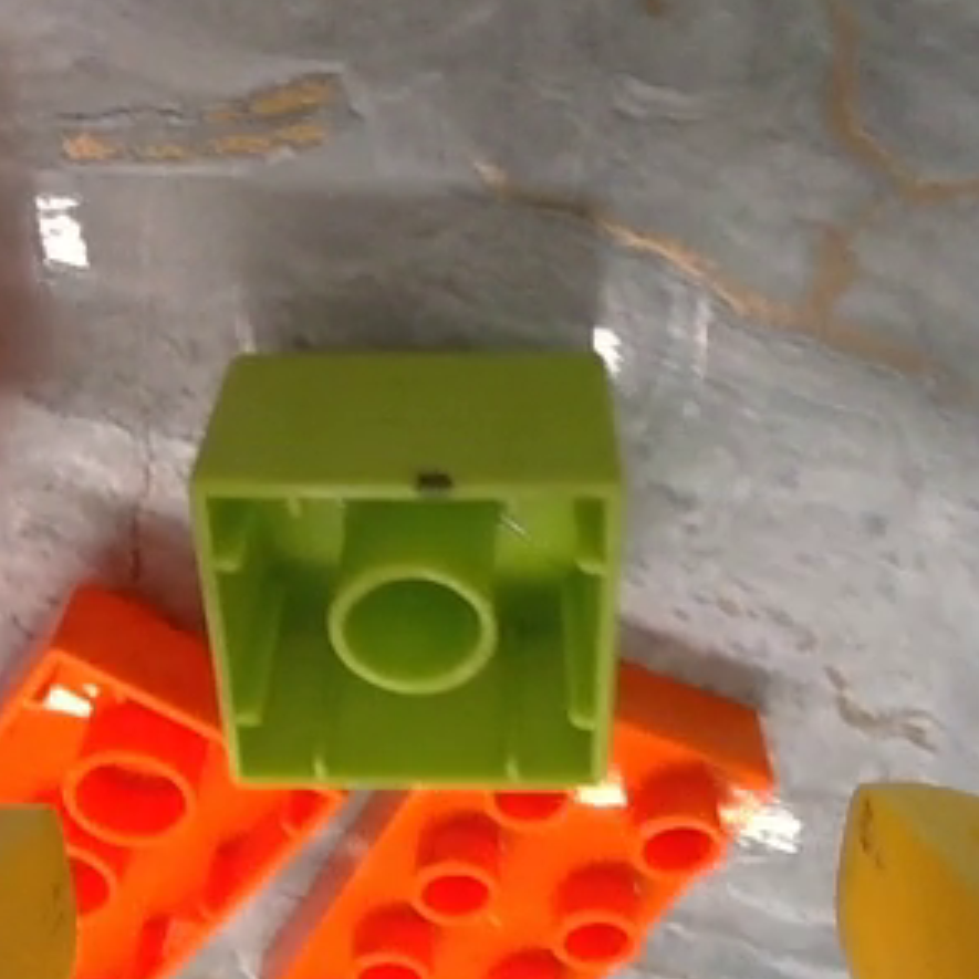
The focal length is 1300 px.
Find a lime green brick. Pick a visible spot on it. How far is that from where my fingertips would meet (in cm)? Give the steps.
Where the fingertips would meet: pixel (453, 857), depth ≈ 9.3 cm
Lime green brick: pixel (409, 516), depth ≈ 10.1 cm
Ahead = object depth − fingertip depth = 10.1 − 9.3 = 0.8 cm
Right of the fingertips ≈ -0.3 cm
Down from the fingertips ≈ -2.4 cm
Total distance = √(ahead² + right² + down²) = √(0.8² + (-0.3)² + (-2.4)²) = 2.5 cm
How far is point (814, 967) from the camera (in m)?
0.15
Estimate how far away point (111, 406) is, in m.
0.12
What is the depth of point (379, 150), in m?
0.10
